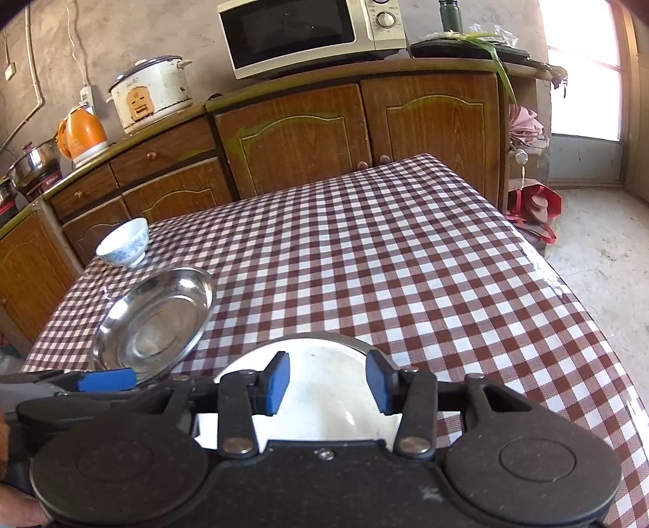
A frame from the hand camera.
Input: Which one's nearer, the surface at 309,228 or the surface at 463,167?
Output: the surface at 309,228
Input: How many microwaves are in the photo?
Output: Just one
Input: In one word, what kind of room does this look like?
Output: Kitchen
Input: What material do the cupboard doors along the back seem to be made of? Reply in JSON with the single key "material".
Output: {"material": "wood"}
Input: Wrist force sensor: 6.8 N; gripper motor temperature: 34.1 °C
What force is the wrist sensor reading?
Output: 6.8 N
